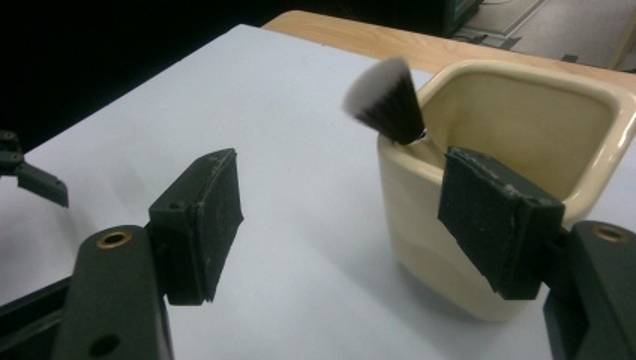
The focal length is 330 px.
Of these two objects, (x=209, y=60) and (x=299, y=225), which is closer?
(x=299, y=225)

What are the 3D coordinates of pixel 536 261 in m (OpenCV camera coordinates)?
(0.050, 0.019, 0.074)

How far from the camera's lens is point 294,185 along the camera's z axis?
0.937ft

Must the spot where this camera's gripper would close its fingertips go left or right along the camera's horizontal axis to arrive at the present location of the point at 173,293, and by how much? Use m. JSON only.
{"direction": "left", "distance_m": 0.042}

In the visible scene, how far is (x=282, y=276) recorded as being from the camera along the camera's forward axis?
0.231m

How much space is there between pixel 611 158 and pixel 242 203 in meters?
0.242

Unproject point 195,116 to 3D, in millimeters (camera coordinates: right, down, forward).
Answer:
(-148, -77, 395)

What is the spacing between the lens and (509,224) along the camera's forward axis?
74 mm

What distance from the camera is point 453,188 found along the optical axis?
94 mm

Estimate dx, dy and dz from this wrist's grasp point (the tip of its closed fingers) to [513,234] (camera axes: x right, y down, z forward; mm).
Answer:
(36, 6, -39)

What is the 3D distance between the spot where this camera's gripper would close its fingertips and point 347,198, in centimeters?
15.1

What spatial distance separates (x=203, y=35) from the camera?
0.732 metres

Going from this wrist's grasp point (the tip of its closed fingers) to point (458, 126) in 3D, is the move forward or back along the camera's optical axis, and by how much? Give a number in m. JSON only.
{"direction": "forward", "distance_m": 0.076}

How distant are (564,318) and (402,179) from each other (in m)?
0.079

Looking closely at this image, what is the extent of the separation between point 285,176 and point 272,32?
0.306m

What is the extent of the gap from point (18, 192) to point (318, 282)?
0.384 m

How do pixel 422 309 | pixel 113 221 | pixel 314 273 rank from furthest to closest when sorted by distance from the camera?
pixel 113 221 > pixel 314 273 > pixel 422 309

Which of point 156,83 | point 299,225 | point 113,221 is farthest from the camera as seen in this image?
point 156,83

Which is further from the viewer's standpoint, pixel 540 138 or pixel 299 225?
pixel 299 225

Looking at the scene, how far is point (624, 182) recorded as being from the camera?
216mm

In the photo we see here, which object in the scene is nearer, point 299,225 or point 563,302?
point 563,302

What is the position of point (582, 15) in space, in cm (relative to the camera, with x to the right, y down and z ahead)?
(120.3, -74.4, 147.0)

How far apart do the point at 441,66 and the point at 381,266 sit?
270 mm

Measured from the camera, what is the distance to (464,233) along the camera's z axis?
91mm

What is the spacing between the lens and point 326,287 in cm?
21.8

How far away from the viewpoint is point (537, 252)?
0.073 metres

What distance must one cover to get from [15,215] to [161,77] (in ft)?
0.835
